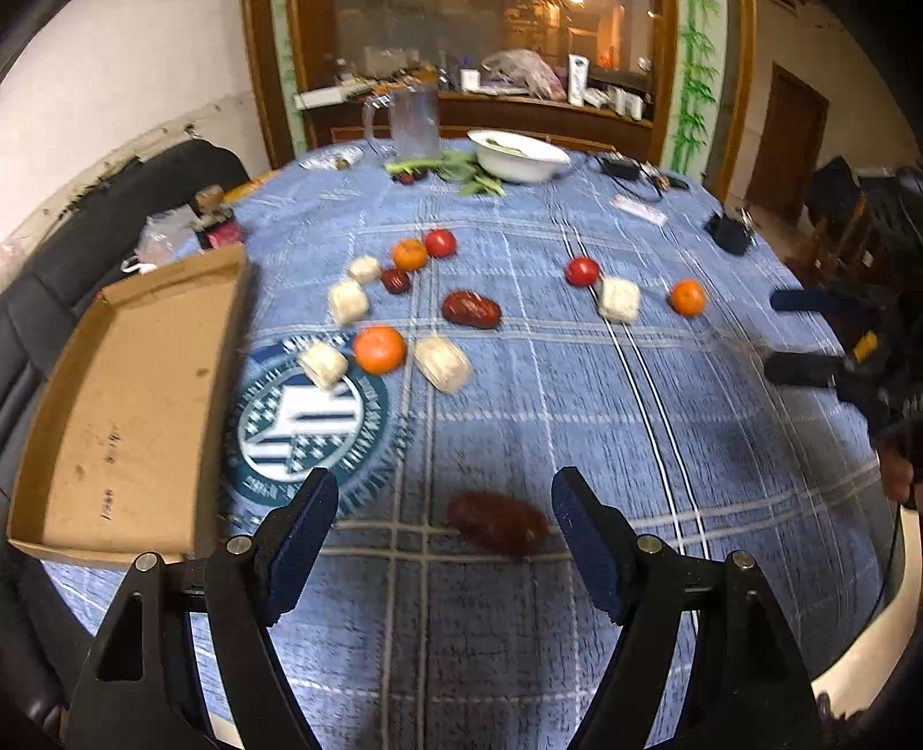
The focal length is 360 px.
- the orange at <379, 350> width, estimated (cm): 3
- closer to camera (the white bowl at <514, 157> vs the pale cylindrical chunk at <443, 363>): pale cylindrical chunk
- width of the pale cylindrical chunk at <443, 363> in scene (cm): 3
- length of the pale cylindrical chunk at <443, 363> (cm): 4
